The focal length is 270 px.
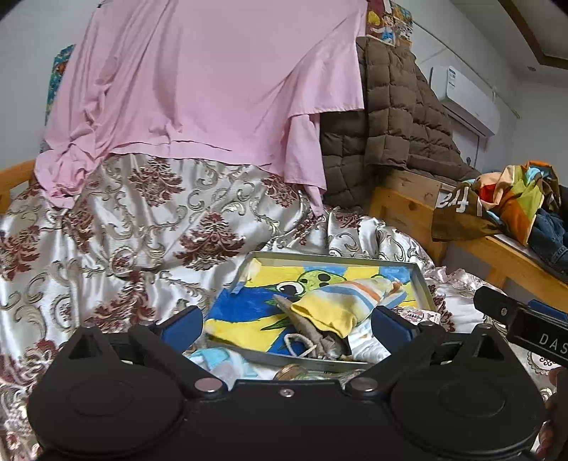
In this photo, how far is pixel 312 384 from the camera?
0.205ft

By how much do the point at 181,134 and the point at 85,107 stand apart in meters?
0.483

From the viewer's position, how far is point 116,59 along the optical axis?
69.3 centimetres

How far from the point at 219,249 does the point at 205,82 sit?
71.1cm

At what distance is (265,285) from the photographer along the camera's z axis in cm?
50.9

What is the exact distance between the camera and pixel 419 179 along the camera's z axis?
0.690m

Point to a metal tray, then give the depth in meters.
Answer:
(420, 281), 0.470 meters

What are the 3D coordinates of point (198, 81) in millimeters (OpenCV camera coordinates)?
(-342, -627, 835)

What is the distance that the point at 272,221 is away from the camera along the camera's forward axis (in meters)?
0.685

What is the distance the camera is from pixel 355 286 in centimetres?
38.4

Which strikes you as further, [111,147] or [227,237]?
[111,147]

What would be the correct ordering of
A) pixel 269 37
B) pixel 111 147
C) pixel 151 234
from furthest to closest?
pixel 269 37 > pixel 111 147 > pixel 151 234

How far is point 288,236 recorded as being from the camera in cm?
69.8

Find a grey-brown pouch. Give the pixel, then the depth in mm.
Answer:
(312,337), 344 mm

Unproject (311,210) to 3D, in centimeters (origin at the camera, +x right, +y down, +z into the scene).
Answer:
(7.3, -10.2, 79.7)

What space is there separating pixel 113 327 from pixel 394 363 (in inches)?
14.19

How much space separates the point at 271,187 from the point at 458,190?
508 mm

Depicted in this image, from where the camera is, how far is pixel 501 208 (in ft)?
1.457

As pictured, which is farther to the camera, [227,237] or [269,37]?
[269,37]
